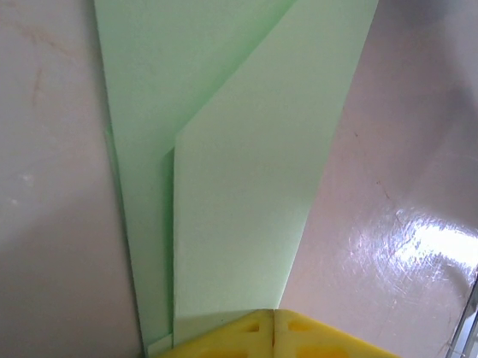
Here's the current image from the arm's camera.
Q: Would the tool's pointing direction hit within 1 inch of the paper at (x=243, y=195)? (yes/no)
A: No.
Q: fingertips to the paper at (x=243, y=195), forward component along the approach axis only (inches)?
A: 0.3
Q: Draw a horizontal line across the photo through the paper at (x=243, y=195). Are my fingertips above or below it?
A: Below.
